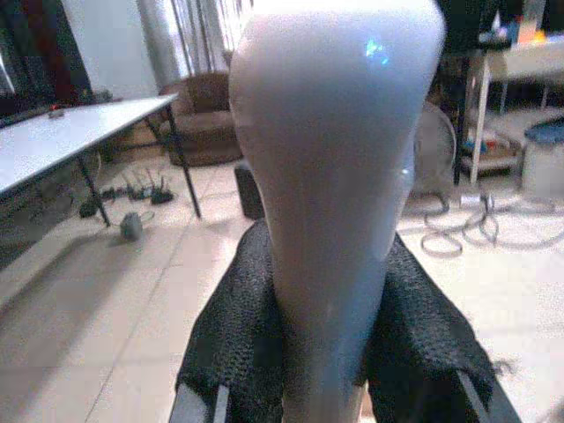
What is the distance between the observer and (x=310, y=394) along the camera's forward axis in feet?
0.235

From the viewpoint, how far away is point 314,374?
0.067 meters

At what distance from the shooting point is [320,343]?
6.2 centimetres

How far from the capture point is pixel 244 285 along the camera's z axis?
0.066 m

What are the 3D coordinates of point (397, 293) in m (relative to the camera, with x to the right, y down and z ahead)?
(0.021, 0.015, 0.069)

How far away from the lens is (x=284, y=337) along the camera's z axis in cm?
6.5

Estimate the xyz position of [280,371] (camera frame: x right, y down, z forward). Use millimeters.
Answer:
(-1, 26, 59)

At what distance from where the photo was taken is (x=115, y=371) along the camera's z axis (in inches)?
41.87

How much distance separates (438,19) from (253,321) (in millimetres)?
64

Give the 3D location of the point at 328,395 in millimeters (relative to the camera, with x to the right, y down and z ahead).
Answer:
(8, 37, 72)

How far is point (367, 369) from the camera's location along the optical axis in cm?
7.4

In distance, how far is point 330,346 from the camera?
63 millimetres

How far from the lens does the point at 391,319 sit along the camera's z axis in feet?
0.222
